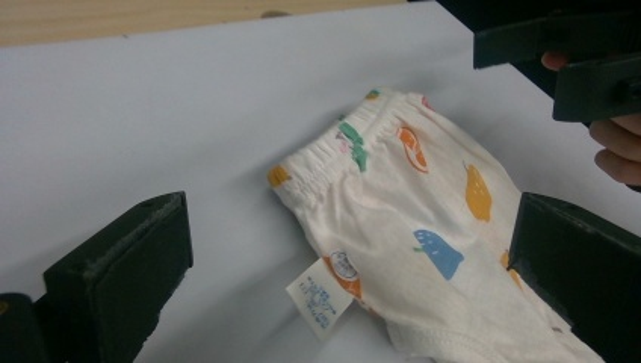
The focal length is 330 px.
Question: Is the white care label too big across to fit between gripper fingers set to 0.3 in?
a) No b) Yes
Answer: b

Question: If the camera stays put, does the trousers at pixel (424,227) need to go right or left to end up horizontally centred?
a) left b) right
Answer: a

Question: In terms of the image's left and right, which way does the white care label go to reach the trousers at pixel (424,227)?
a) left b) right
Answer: b

